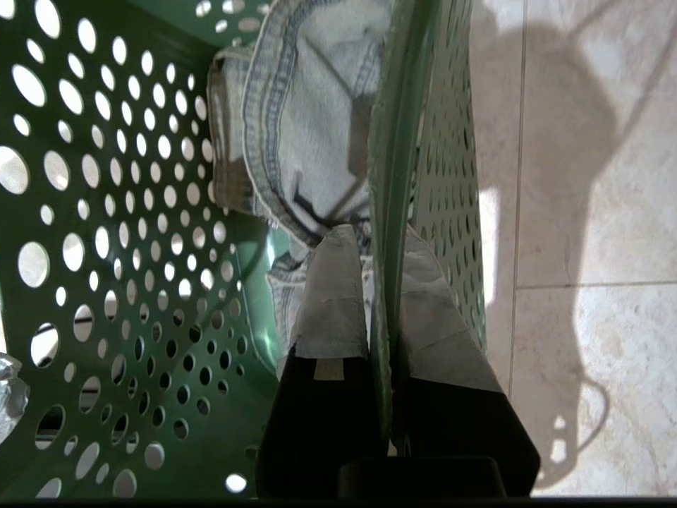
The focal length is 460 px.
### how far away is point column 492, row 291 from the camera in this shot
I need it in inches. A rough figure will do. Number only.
21

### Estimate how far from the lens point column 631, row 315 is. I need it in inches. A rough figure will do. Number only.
21

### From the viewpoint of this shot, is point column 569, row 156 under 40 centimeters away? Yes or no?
No.

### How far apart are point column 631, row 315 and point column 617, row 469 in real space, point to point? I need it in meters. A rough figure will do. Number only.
0.22

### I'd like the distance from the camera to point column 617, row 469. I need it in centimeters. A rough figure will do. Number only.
60

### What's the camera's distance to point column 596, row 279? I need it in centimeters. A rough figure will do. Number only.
53

